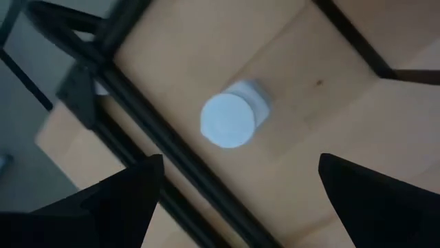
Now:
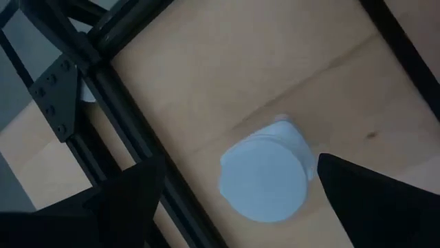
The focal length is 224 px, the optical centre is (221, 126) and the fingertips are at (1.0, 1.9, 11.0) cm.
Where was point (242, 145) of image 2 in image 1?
[213, 100]
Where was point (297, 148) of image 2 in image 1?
[250, 97]
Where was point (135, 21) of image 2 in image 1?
[125, 24]
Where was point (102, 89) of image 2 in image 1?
[111, 83]
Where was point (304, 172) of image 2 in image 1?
[252, 111]
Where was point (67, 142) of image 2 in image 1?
[93, 129]
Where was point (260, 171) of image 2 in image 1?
[225, 115]
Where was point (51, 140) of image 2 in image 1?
[80, 130]
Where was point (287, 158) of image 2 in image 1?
[240, 103]
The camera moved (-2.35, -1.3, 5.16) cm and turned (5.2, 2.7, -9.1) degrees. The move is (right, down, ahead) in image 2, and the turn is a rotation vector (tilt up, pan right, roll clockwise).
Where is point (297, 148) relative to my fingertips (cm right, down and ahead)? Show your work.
Same point in image 1: (250, 97)
Lens distortion: small
Corrected for the turn = (250, 97) rotated by (-5.2, -2.7, 9.1) degrees = (242, 122)
Shift in x = 242 - 297 = -55 px
Pixels from centre = 242 - 221 = 21 px
Depth = (focal length * move right - pixels from centre * move ahead) / shift = (224 * (-2.35) - 21 * 5.16) / (-55) = (-526.4 - 108.36) / (-55) = -634.76 / (-55) = 11.5 cm
Right of the camera = (x - centre x) * depth / focal length = (297 - 221) * 11.5 / 224 = 3.9 cm
Down from the camera = (y - centre y) * depth / focal length = (148 - 126) * 11.5 / 224 = 1.1 cm
Offset = (right, down, depth) - fingertips = (3.9, 1.1, 11.5) - (1.0, 1.9, 11.0) = (2.9, -0.8, 0.5) cm
Would closing now pinch that exact spot? maybe
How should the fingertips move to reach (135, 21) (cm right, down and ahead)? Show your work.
Same point in image 1: (125, 24)
Lens distortion: small
Corrected for the turn = (125, 24) rotated by (-5.2, -2.7, 9.1) degrees = (132, 32)
Shift in y = 32 - 21 = 11 px
Pixels from centre = 32 - 126 = -94 px
Depth = (focal length * move down - pixels from centre * move ahead) / shift = (224 * (-1.3) - (-94) * 5.16) / 11 = (-291.2 - (-485.04)) / 11 = 193.84 / 11 = 17.6 cm
Right of the camera: about -6.9 cm
Down from the camera: about -8.3 cm
Offset = (right, down, depth) - fingertips = (-6.9, -8.3, 17.6) - (1.0, 1.9, 11.0) = (-7.9, -10.2, 6.6) cm
Would closing now pinch that exact spot? no
